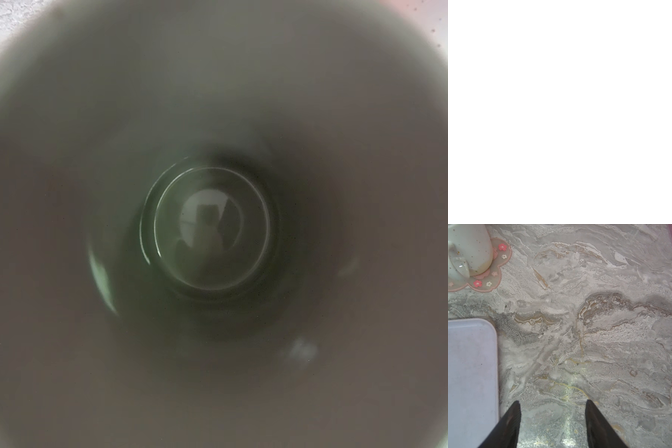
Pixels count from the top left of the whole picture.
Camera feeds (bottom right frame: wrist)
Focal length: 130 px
| side shift to align with the white cup at (457, 241) | 0.125m to the left |
| estimated depth of the white cup at (457, 241) | 0.173m |
| the white cup at (457, 241) vertical displacement from fingertip boresight, wrist camera | 0.115m up |
